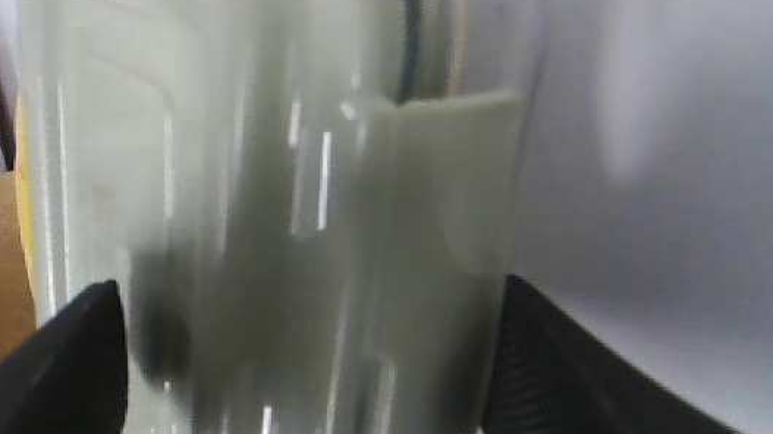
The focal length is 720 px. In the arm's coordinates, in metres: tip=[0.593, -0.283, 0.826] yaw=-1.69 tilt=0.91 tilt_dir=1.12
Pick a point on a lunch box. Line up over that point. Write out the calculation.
Lunch box: at (276, 219)
Going straight down, the gripper lands at: (300, 326)
Gap right in the picture ≈ 0.021 m (measured parallel to the ground, though from here the point appears left of the landing spot)
Gap up in the picture ≈ 0.026 m
Picture right, in the arm's axes = (cos(yaw), sin(yaw)) = (cos(-1.69), sin(-1.69)) = (-0.119, -0.993)
Picture up, in the arm's axes = (-sin(yaw), cos(yaw)) = (0.993, -0.119)
Move = gap right × picture right + gap up × picture up = 0.021 × (-0.119, -0.993) + 0.026 × (0.993, -0.119) = (0.023, -0.024) m
Goal = tip + move = (0.593, -0.283) + (0.023, -0.024) = (0.616, -0.307) m
Distance to move = √(0.023² + (-0.024)²) = 0.033 m
Already lined up (within 0.02 m)? 0.033 ≥ 0.02, so no
